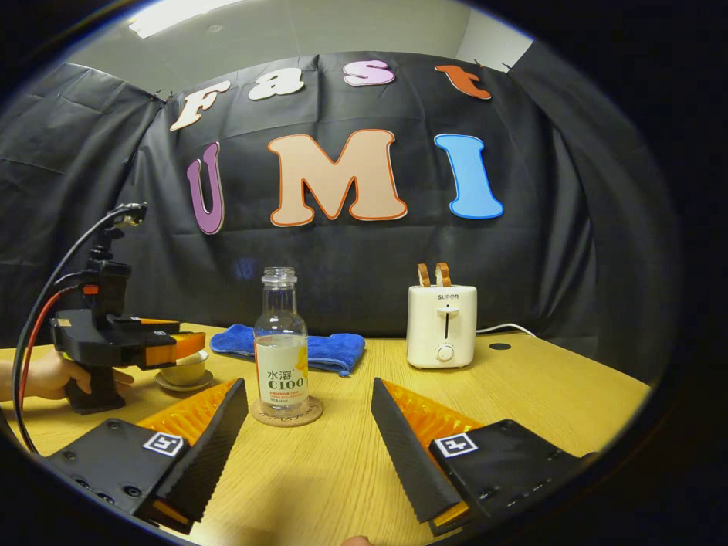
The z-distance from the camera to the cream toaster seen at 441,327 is 40.5 centimeters.
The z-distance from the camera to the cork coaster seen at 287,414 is 24.3 centimeters.
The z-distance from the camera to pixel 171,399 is 22.0 centimeters.
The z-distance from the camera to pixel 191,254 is 64.0 centimeters.
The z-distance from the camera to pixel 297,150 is 61.2 centimeters.
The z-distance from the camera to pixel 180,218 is 62.9 centimeters.
